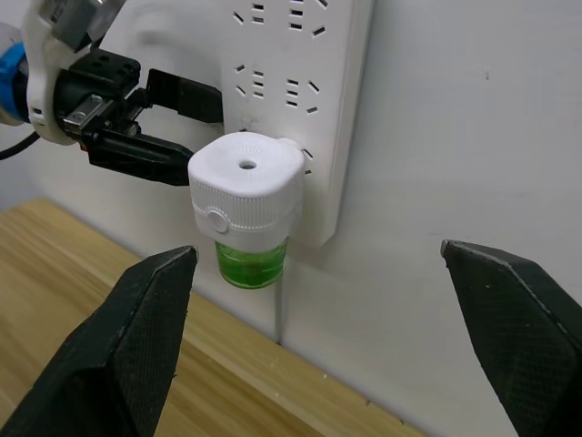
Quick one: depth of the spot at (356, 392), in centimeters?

35.9 cm

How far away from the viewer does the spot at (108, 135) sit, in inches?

8.1 in

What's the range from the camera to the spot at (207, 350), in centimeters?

37.7 cm

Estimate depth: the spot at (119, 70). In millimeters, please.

214 mm

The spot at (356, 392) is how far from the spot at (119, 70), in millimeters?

349 mm

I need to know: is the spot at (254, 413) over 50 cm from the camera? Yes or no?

no

